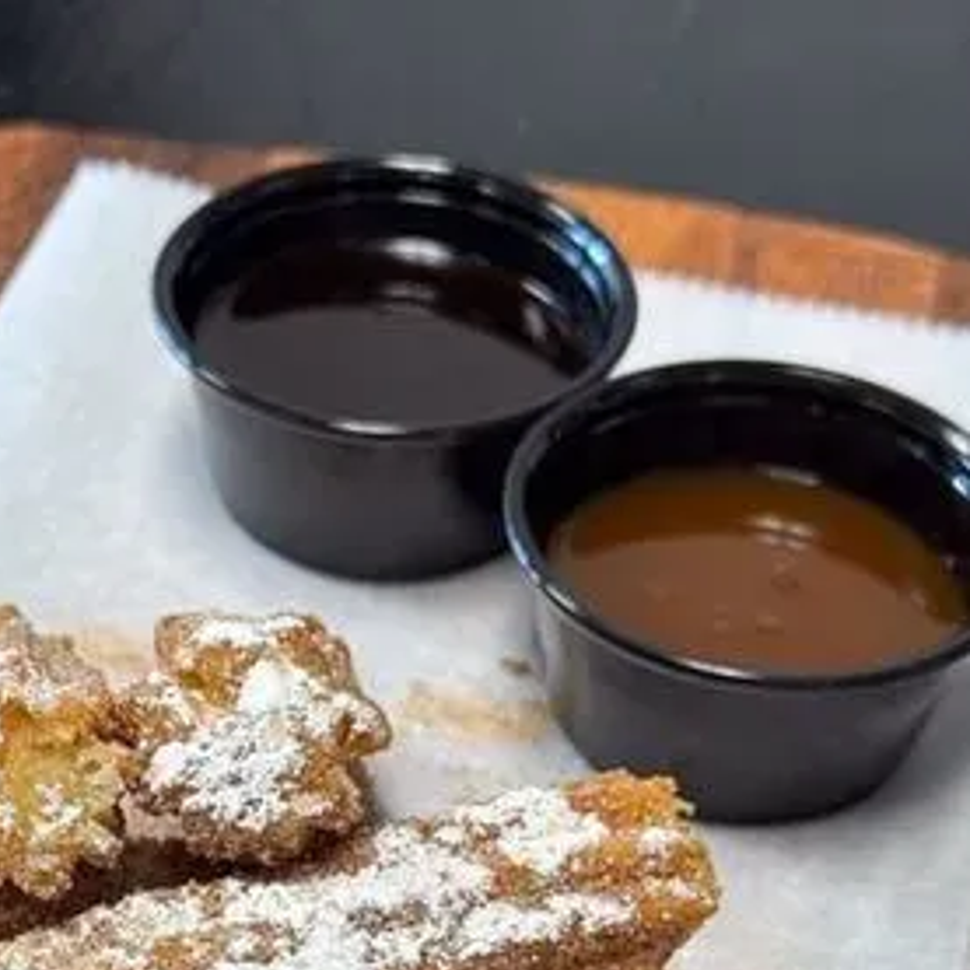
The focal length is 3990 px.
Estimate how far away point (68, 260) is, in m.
0.594
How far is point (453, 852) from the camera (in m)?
0.456
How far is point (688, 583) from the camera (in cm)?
51.7
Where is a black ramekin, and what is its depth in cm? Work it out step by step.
Position in the image: (383, 463)
Edge pixels: (267, 544), (499, 176)
Apparent span = √((499 - 267)² + (544 - 176)²) = 435 px
Physical span ≈ 5.9 cm
Distance from the camera = focal length × physical span / apparent span = 3990 × 5.9 / 435 = 54.1 cm
